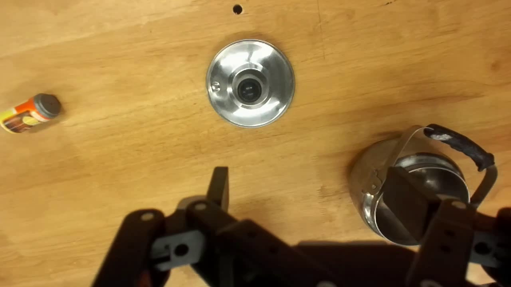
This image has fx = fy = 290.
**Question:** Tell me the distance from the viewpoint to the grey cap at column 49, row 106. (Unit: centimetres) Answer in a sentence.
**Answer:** Along the camera's viewing axis, the grey cap at column 49, row 106 is 31 cm out.

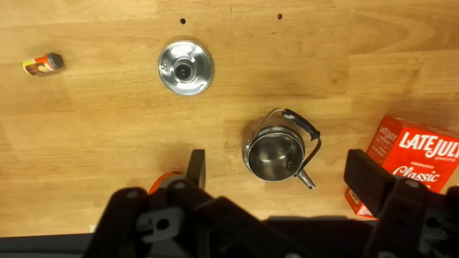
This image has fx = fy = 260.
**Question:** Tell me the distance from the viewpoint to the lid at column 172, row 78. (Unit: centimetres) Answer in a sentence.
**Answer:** Along the camera's viewing axis, the lid at column 172, row 78 is 46 cm out.

